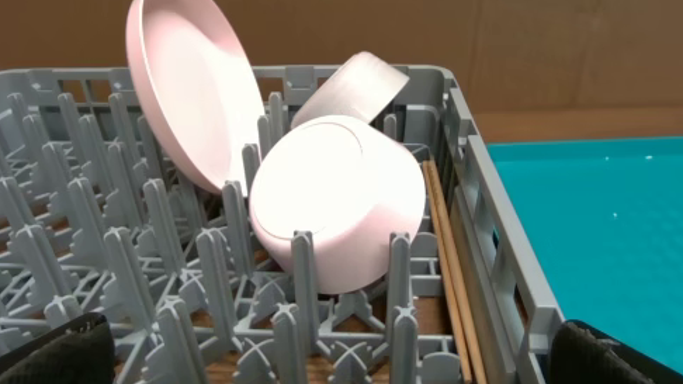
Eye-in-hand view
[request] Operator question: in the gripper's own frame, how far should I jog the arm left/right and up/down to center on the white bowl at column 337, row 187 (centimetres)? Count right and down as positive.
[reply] [0.2, 5.0]
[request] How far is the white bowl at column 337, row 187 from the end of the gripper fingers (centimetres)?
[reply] 17.1
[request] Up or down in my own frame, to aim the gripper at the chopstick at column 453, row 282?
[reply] down
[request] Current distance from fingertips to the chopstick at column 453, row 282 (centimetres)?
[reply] 22.6
